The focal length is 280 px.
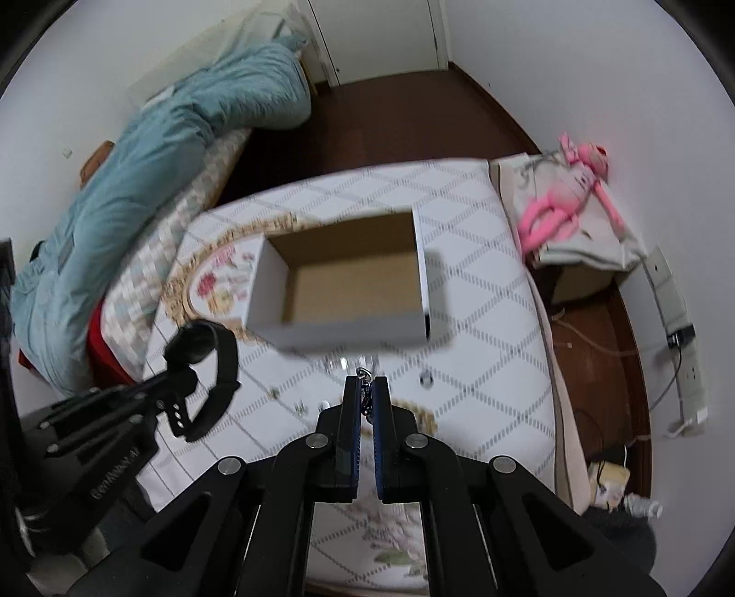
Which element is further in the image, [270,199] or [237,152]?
[237,152]

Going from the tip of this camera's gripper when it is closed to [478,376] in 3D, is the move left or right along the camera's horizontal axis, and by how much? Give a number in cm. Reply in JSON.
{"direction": "right", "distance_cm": 10.9}

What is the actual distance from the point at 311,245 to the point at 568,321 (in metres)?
0.706

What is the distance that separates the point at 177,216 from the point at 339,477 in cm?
65.0

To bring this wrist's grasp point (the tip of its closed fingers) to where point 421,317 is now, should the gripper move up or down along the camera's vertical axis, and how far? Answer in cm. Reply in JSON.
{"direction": "up", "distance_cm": 3.2}

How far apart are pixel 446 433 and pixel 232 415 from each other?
0.240 m

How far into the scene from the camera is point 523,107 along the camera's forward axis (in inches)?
32.06

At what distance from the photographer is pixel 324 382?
0.954 ft

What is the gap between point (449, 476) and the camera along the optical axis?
0.201ft

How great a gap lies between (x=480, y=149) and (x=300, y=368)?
1.190 meters

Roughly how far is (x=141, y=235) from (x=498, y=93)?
5.202 ft

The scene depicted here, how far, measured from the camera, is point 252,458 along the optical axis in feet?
0.886

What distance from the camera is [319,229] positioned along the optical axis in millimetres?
300

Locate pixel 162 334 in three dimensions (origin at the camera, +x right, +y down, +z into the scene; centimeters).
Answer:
(-33.2, 3.6, 37.8)

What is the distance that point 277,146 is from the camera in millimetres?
1347

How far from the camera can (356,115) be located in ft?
4.340

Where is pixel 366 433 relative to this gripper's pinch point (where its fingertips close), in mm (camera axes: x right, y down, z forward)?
(-1, 66, 94)

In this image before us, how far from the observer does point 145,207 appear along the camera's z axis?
1.459 ft

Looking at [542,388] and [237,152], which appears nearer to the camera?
[542,388]

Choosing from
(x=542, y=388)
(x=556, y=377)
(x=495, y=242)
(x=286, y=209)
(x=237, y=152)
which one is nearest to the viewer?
(x=542, y=388)

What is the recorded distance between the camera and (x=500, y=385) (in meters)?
0.248

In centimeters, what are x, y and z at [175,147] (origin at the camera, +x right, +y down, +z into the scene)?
(-43.4, -37.6, 45.8)

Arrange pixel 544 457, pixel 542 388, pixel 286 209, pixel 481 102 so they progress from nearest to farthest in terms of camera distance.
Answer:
pixel 544 457 → pixel 542 388 → pixel 286 209 → pixel 481 102

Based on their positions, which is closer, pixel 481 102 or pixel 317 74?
pixel 481 102

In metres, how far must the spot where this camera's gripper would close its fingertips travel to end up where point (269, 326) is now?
0.156

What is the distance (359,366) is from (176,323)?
1.016 ft

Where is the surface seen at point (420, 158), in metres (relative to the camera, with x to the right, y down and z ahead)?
(0.229, -0.640, 1.045)
